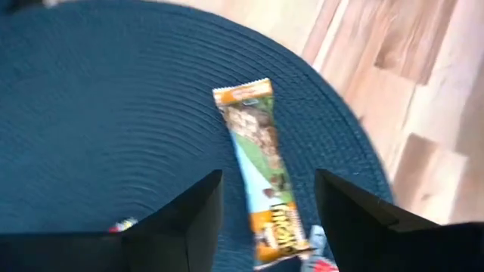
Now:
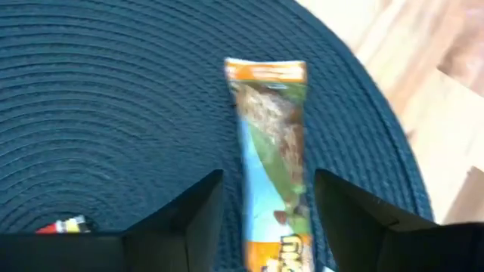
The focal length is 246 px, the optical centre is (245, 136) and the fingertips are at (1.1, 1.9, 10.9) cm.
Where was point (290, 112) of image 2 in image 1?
[263, 119]
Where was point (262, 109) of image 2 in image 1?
[242, 121]
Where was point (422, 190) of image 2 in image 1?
[375, 158]
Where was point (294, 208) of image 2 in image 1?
[279, 185]
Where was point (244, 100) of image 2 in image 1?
[229, 118]
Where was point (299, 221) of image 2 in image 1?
[284, 193]
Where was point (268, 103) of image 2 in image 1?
[245, 116]
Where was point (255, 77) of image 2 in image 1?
[235, 98]
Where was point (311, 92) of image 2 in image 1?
[281, 100]
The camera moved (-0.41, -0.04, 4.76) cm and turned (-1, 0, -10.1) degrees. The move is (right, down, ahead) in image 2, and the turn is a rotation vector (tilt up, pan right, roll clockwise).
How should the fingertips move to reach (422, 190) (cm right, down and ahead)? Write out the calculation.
Match in image 1: (375, 158)
Lens distortion: small
Without the rotation = (375, 158) rotated by (1, 0, 10.1) degrees = (369, 176)
Shift in x = 369 − 422 = -53 px
Pixels from centre = 369 − 245 = 124 px
Depth = (focal length × move right − pixels from centre × move ahead) / shift = (246 × (-0.41) − 124 × 4.76) / (-53) = (-100.86 − 590.24) / (-53) = -691.1 / (-53) = 13.0 cm
Right of the camera ≈ 9.5 cm
Down from the camera ≈ 2.9 cm
Offset = (right, down, depth) − fingertips = (9.5, 2.9, 13.0) − (1.1, 1.9, 10.9) = (8.4, 1.0, 2.1) cm
Is that point where the fingertips would close? no
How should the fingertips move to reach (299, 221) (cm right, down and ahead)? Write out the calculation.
Match in image 1: (284, 193)
Lens distortion: small
Without the rotation = (284, 193) rotated by (1, 0, 10.1) degrees = (274, 194)
Shift in y = 194 − 221 = -27 px
Pixels from centre = 194 − 136 = 58 px
Depth = (focal length × move down − pixels from centre × move ahead) / shift = (246 × (-0.04) − 58 × 4.76) / (-27) = (-9.84 − 276.08) / (-27) = -285.92 / (-27) = 10.6 cm
Right of the camera = (x − centre x) × depth / focal length = (299 − 245) × 10.6 / 246 = 2.3 cm
Down from the camera = (y − centre y) × depth / focal length = (221 − 136) × 10.6 / 246 = 3.7 cm
Offset = (right, down, depth) − fingertips = (2.3, 3.7, 10.6) − (1.1, 1.9, 10.9) = (1.2, 1.8, -0.3) cm
Is that point where the fingertips would close? maybe
